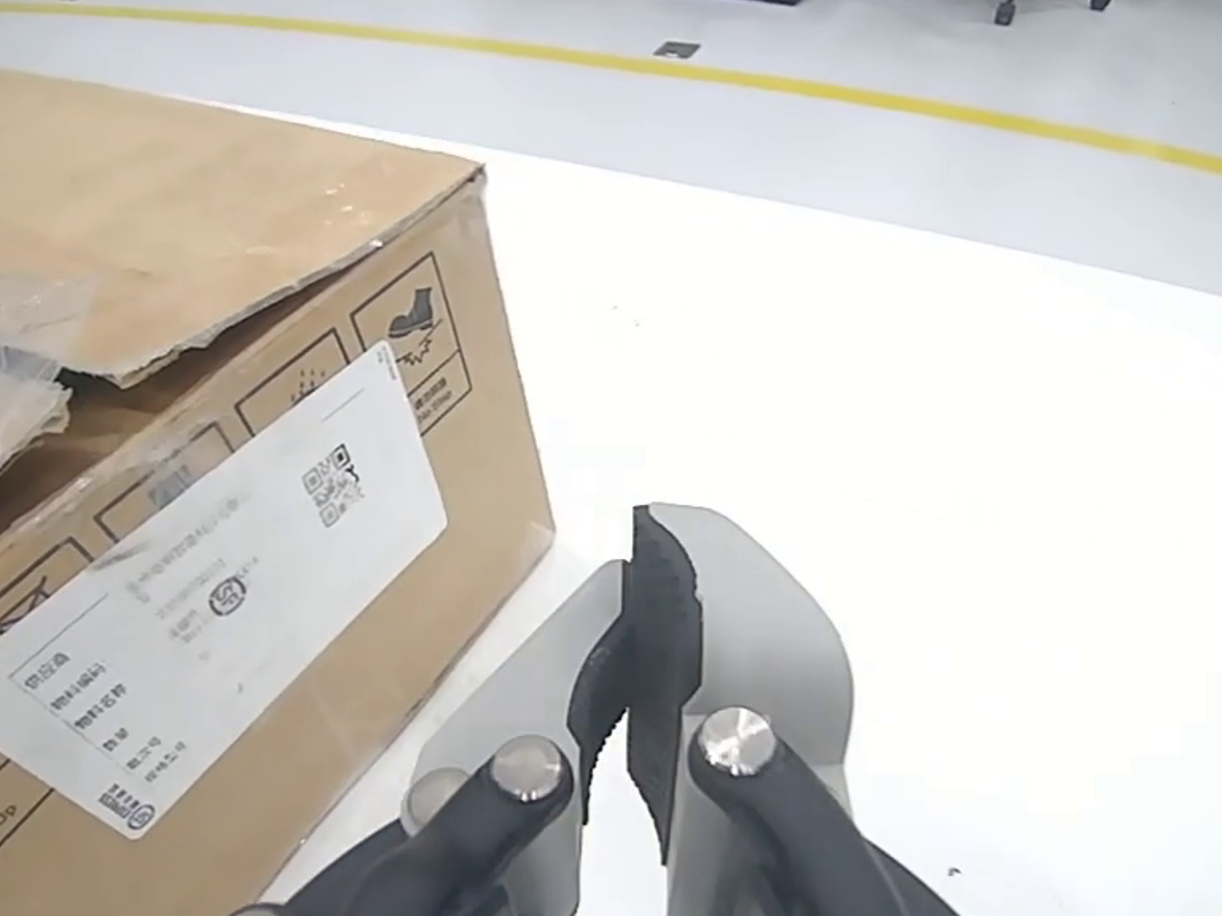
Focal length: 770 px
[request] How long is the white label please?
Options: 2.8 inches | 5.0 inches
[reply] 5.0 inches
